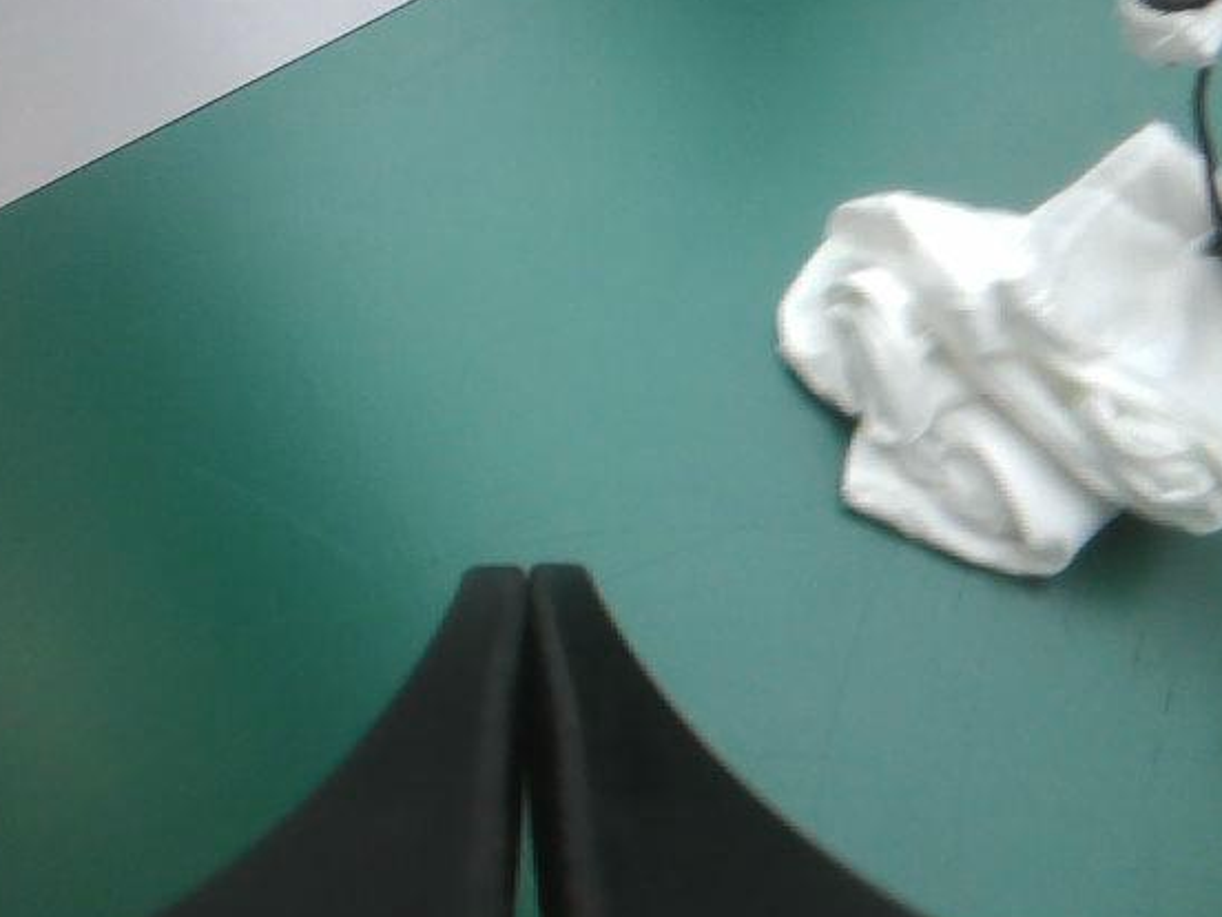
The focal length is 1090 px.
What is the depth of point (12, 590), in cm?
51.5
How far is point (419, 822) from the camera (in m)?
0.07
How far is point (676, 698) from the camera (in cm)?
44.5
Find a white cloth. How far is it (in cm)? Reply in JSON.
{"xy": [1037, 371], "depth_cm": 44.8}
